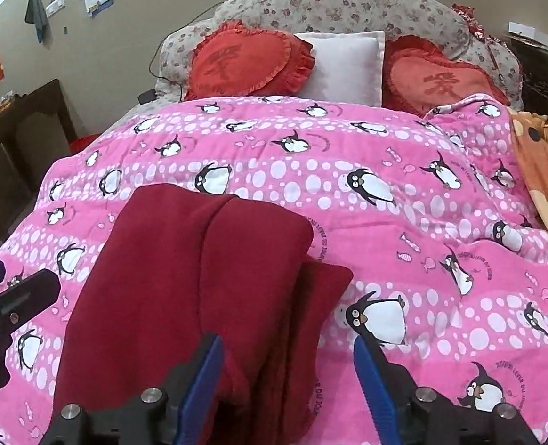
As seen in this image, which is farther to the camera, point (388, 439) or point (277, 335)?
point (277, 335)

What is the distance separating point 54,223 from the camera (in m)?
0.365

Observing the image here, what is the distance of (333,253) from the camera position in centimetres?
26.2

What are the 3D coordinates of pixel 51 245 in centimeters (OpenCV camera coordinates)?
(-33.2, 2.0, 33.8)

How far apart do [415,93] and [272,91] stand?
15.89 inches

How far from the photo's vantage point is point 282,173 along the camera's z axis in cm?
32.3

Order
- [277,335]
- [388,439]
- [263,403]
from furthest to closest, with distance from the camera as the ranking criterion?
[277,335], [263,403], [388,439]

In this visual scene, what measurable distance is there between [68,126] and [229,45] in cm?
143.4

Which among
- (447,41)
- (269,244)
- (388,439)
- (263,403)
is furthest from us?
(447,41)

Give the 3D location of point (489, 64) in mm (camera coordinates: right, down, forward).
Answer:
(713, -582, 681)

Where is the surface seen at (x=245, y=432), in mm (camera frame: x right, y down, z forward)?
(-18, 118, 134)

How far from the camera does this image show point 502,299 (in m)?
0.207

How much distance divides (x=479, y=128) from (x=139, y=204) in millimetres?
530

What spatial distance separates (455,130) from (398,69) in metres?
0.416

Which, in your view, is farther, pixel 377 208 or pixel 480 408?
pixel 377 208

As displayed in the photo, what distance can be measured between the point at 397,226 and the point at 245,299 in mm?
167

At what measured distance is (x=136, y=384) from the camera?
0.474ft

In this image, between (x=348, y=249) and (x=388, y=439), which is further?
(x=348, y=249)

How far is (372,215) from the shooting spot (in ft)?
0.886

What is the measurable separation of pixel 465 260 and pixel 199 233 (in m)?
0.272

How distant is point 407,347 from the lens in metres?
0.198

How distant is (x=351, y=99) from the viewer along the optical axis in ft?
2.386

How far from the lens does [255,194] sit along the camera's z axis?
323 mm
